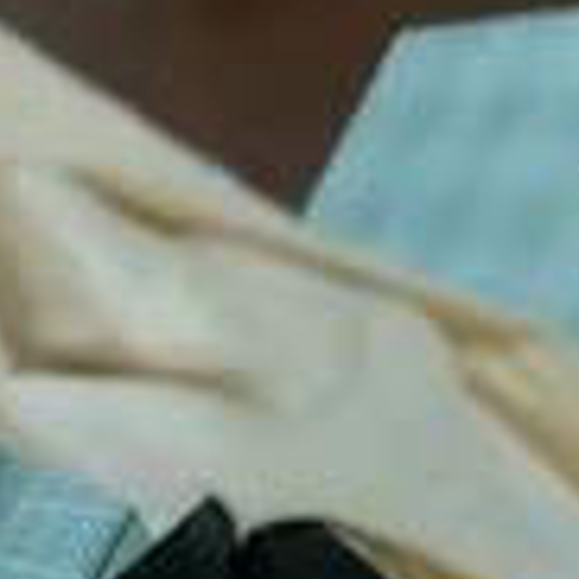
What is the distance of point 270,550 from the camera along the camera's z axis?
0.171 m

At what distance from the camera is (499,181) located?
856 millimetres

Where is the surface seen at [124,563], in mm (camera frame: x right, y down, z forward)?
(-103, 170, 909)

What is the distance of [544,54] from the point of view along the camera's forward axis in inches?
35.17

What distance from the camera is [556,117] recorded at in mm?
852

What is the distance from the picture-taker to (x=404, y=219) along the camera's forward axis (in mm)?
900

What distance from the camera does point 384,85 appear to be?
993 millimetres

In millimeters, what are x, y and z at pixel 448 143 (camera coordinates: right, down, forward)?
(99, -91, 909)

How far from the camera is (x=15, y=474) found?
104.9cm

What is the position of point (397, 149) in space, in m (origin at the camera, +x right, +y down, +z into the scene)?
(0.070, -0.091, 0.944)

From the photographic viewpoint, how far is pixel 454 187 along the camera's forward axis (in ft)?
2.891

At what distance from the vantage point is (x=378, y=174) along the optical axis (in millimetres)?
944

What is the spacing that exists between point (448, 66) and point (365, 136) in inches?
2.82

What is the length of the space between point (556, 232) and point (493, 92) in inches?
5.60
